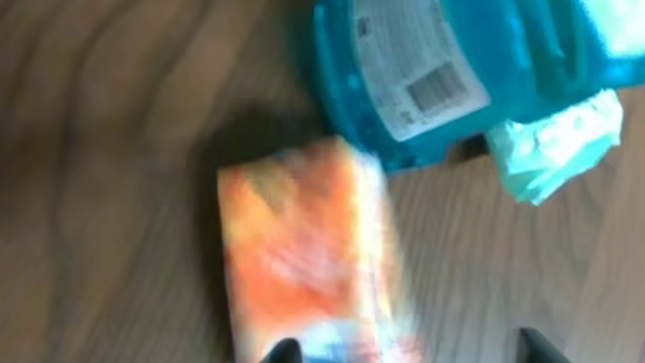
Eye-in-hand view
Check: the point at <195, 73> nearer than 90 mm to camera?
A: Yes
B: No
B
Tell me the distance from the viewpoint to the point at <461, 129>.
A: 157 mm
B: 72 mm
A
The point at <115, 181> is how far from the camera?
A: 348 mm
B: 189 mm
B
Is the camera closer to the point at <455, 338> than to the point at <132, 306>?
A: Yes
B: No
B
